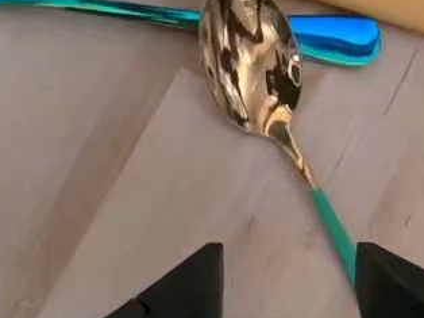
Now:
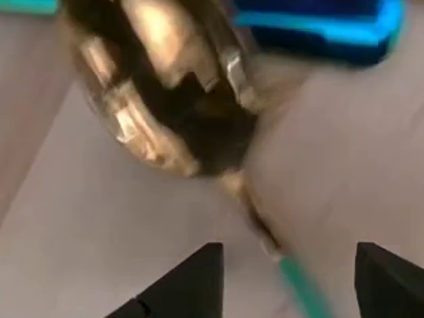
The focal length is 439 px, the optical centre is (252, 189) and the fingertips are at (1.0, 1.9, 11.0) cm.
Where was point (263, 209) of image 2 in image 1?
[302, 157]
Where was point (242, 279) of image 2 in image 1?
[285, 209]
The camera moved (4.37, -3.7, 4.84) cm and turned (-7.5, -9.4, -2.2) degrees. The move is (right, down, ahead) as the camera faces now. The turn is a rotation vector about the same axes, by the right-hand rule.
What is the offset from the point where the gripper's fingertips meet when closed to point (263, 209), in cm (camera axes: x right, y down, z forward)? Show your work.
Match in image 1: (302, 157)
Lens distortion: small
With the camera's turn undone = (302, 157) rotated by (7.5, 9.4, 2.2) degrees = (381, 100)
Disparity in x = 381 − 263 = 118 px
Pixels from centre = 381 − 252 = 129 px
Depth = (focal length × move right − pixels from centre × move ahead) / disparity = (439 × 4.37 − 129 × 4.84) / 118 = (1918.43 − 624.36) / 118 = 1294.07 / 118 = 11.0 cm
Right of the camera = (x − centre x) × depth / focal length = (263 − 252) × 11.0 / 439 = 0.3 cm
Down from the camera = (y − centre y) × depth / focal length = (209 − 189) × 11.0 / 439 = 0.5 cm
Offset = (right, down, depth) − fingertips = (0.3, 0.5, 11.0) − (1.0, 1.9, 11.0) = (-0.7, -1.4, 0.0) cm
Between the fingers? maybe
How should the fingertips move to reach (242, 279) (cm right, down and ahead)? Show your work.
Match in image 1: (285, 209)
Lens distortion: small
With the camera's turn undone = (285, 209) rotated by (7.5, 9.4, 2.2) degrees = (360, 154)
Disparity in y = 154 − 279 = -125 px
Pixels from centre = 154 − 189 = -35 px
Depth = (focal length × move down − pixels from centre × move ahead) / disparity = (439 × (-3.7) − (-35) × 4.84) / (-125) = (-1624.3 − (-169.4)) / (-125) = -1454.9 / (-125) = 11.6 cm
Right of the camera = (x − centre x) × depth / focal length = (242 − 252) × 11.6 / 439 = -0.3 cm
Down from the camera = (y − centre y) × depth / focal length = (279 − 189) × 11.6 / 439 = 2.4 cm
Offset = (right, down, depth) − fingertips = (-0.3, 2.4, 11.6) − (1.0, 1.9, 11.0) = (-1.3, 0.5, 0.6) cm
Between the fingers? yes
